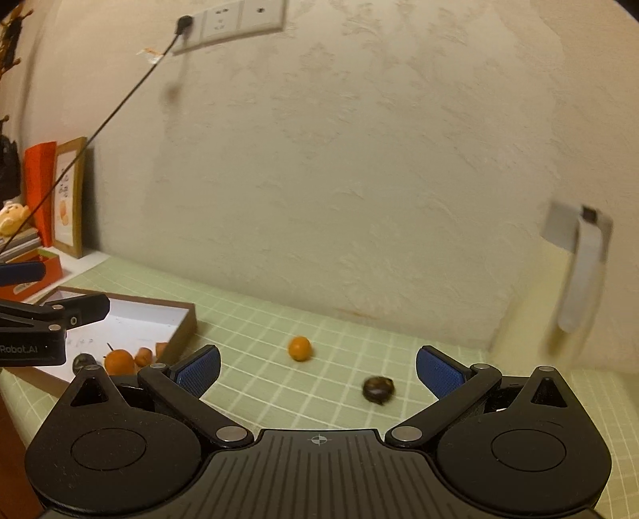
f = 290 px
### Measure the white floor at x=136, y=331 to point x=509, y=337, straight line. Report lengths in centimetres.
I'd say 55.2 centimetres.

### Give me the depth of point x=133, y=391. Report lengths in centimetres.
Approximately 7.4 centimetres.

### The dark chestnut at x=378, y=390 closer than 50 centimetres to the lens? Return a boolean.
true

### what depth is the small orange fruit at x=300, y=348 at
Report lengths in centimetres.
I'd estimate 39.1 centimetres.

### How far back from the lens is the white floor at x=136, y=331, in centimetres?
Around 41.1 centimetres.

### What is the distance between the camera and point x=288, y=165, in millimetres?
Approximately 458 millimetres.

